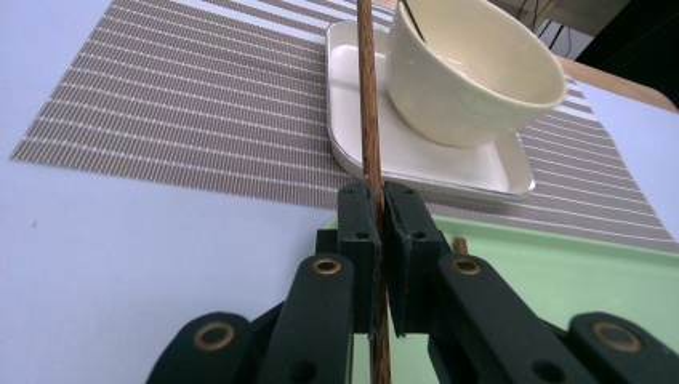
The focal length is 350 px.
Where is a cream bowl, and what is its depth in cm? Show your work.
Position in the image: (503, 76)
Opposite edges: (388, 73), (562, 73)
Size in the image = 562 - 388 = 174 px
Real size ≈ 11.8 cm
Depth = focal length · real size / size in the image = 350 · 11.8 / 174 = 23.7 cm
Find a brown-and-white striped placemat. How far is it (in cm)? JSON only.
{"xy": [184, 108], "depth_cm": 19.7}
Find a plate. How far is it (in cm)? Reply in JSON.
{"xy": [484, 172], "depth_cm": 25.0}
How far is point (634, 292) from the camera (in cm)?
23.2
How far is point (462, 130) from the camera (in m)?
0.214
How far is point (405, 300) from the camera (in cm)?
8.0
